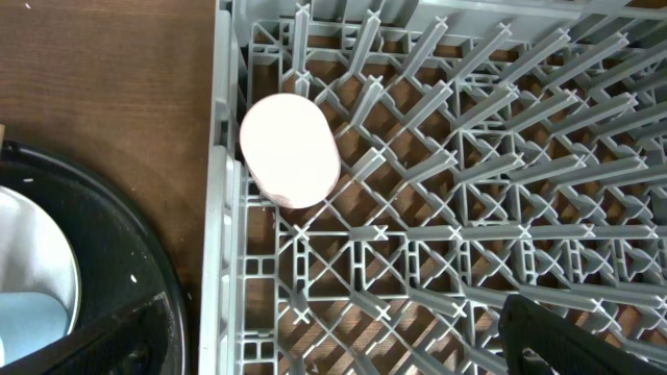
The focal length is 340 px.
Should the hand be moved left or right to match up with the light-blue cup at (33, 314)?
left

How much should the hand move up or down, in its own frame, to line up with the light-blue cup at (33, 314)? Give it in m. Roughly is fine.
down 0.11

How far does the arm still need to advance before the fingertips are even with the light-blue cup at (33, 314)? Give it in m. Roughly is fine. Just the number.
0.11

